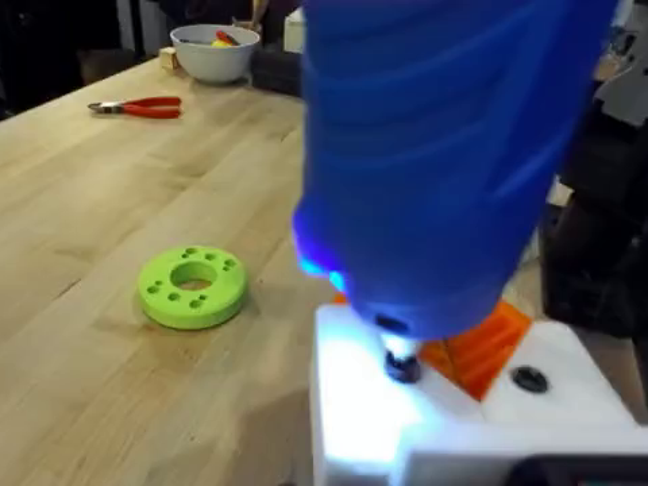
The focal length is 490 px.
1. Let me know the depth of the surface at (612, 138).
~40.2 cm
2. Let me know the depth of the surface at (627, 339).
~42.3 cm
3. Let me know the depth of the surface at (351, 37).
~9.4 cm
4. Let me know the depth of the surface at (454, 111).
~9.3 cm
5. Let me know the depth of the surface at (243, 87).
~85.0 cm
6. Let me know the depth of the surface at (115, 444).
~29.4 cm
